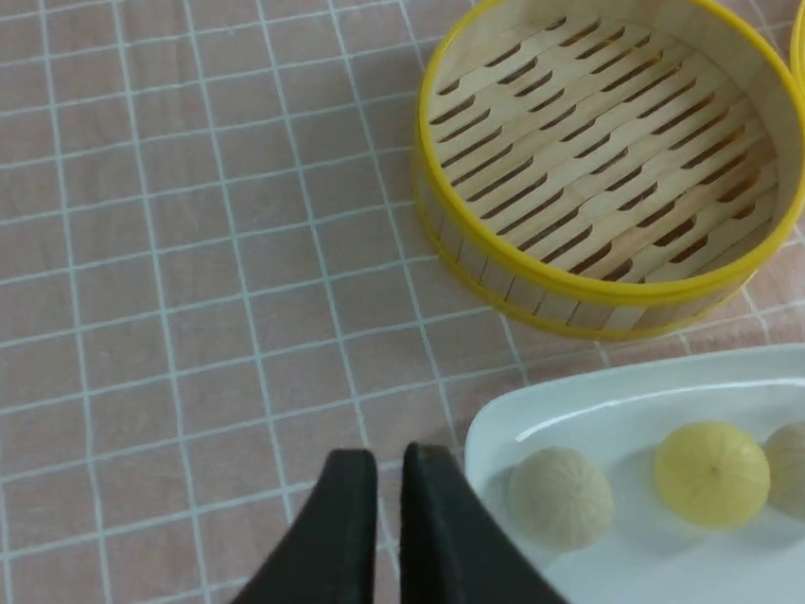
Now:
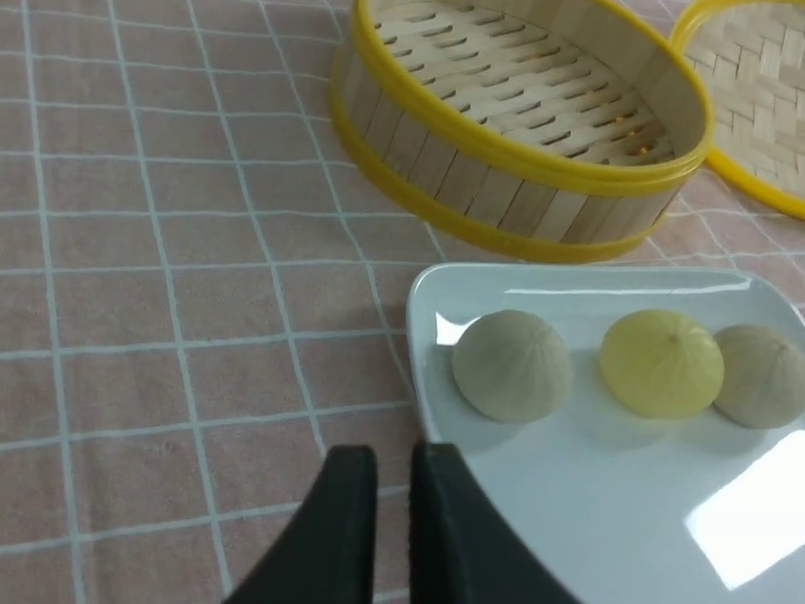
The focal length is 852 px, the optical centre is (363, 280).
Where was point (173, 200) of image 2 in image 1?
[273, 336]
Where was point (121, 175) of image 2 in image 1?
[229, 318]
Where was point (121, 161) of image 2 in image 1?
[229, 302]
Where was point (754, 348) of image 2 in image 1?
[804, 463]
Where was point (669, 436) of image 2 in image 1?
[718, 533]
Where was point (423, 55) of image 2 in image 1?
[501, 114]
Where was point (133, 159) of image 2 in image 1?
[239, 297]
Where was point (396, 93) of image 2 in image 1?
[455, 224]
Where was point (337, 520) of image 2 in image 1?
on the gripper
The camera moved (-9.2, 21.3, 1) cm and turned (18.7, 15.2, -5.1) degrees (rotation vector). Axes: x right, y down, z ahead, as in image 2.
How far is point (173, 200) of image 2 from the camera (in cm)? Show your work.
In image 1: (273, 336)
Lens distortion: small
Without the rotation = (273, 336) rotated by (-18.7, -15.2, 5.1) degrees = (-7, 628)
Disparity in y = 628 − 200 = 428 px
Pixels from centre = 628 − 280 = 348 px
Depth = (focal length × move down − pixels from centre × move ahead) ÷ disparity = (852 × 21.3 − 348 × 1) ÷ 428 = (18147.6 − 348) ÷ 428 = 17799.6 ÷ 428 = 41.6 cm
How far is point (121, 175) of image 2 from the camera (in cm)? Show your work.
In image 1: (229, 318)
Lens distortion: small
Without the rotation = (229, 318) rotated by (-18.7, -15.2, 5.1) degrees = (-58, 604)
Disparity in y = 604 − 175 = 429 px
Pixels from centre = 604 − 280 = 324 px
Depth = (focal length × move down − pixels from centre × move ahead) ÷ disparity = (852 × 21.3 − 324 × 1) ÷ 429 = (18147.6 − 324) ÷ 429 = 17823.6 ÷ 429 = 41.5 cm
